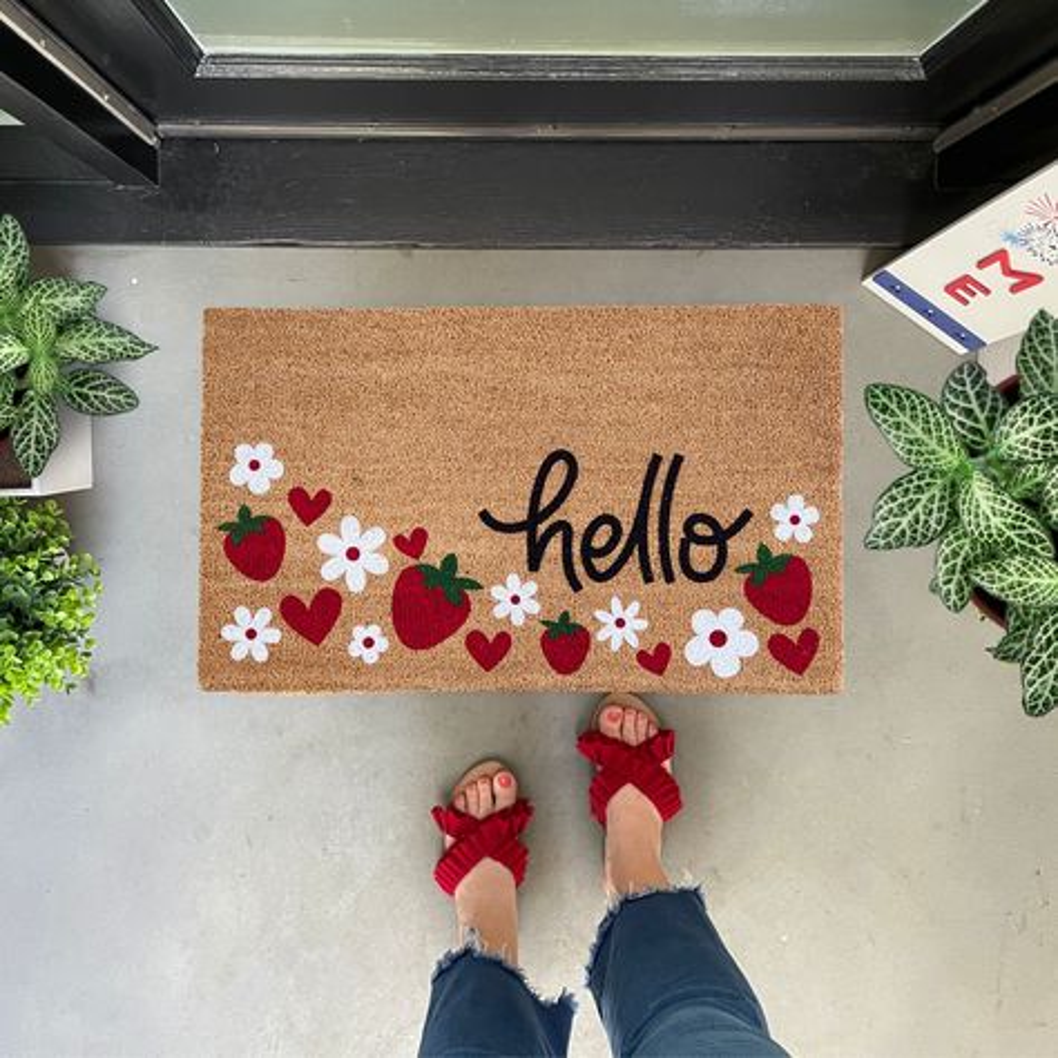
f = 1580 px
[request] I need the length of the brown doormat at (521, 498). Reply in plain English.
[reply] around 0.75 metres
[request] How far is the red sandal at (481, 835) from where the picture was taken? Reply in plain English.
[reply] Estimated at 1.82 metres.
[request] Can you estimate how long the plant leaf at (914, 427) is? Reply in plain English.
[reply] It's 0.11 metres long.
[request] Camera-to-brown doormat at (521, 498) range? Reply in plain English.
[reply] 1.86 metres, roughly.
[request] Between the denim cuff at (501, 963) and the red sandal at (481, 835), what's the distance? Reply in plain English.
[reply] About 0.15 metres, straight-line.
